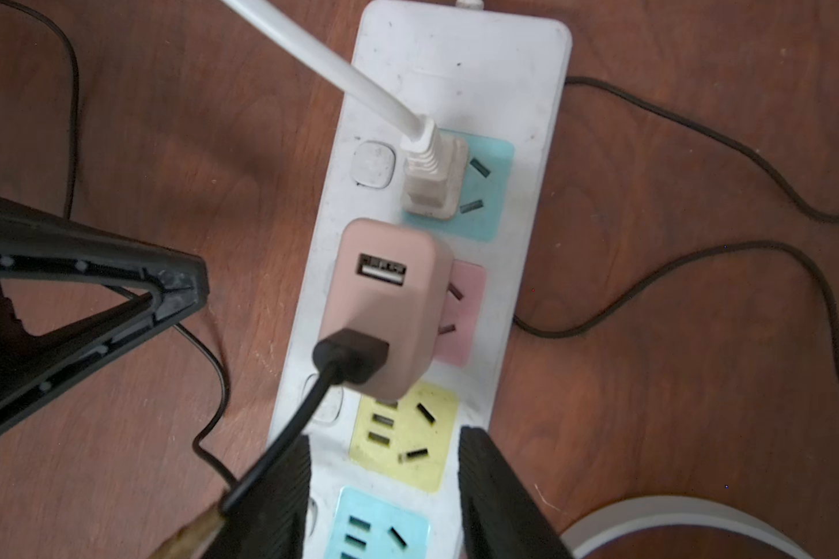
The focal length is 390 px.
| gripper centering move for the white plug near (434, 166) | Right 1.1 cm; up 5.5 cm |
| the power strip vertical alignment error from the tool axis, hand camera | Up 7.6 cm |
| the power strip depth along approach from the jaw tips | 8.5 cm |
